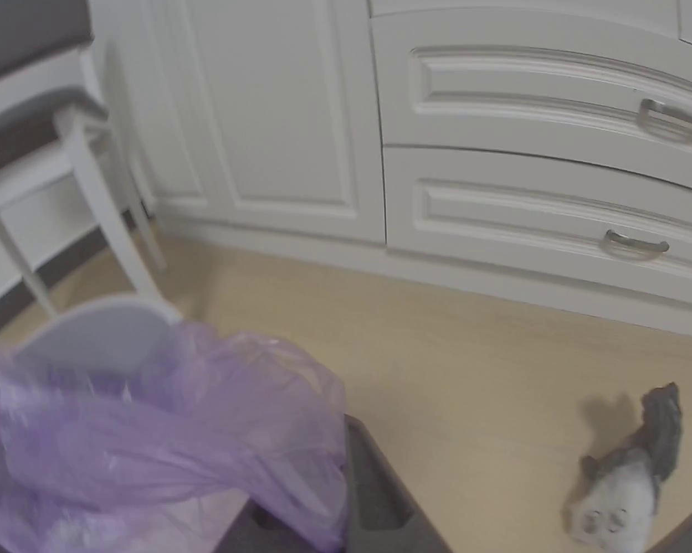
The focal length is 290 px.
- How much distance separates the camera from the surface at (170,294)? In millimeters, please. Leave out the unit.
= 602
- How much distance separates the camera from the surface at (457,151)? In millimeters, please. Leave out the unit.
= 368
- How much distance separates the camera from the surface at (563,444)? In millimeters, please. Leave out the unit.
= 282
- How much distance separates the camera from the surface at (405,458)? In millimeters, please. Leave out the unit.
= 306
- How much distance separates the camera from the surface at (157,36)? In millimeters, please. Leave out the unit.
= 405
